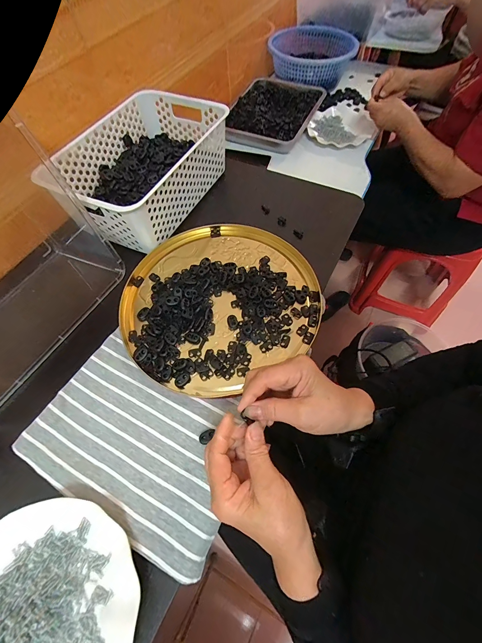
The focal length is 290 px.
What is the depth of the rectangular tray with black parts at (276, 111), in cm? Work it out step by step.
Edges: (226, 139), (326, 92)
Physical size ≈ 32.9 cm
Size in the image = sqrt((326 - 226)^2 + (139 - 92)^2) = 110 px
Depth = focal length * physical size / size in the image = 290 * 32.9 / 110 = 86.7 cm
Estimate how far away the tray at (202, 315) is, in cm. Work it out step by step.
Edges: (119, 311), (323, 311)
Physical size ≈ 31.3 cm
Size in the image = 323 - 119 = 204 px
Depth = focal length * physical size / size in the image = 290 * 31.3 / 204 = 44.5 cm
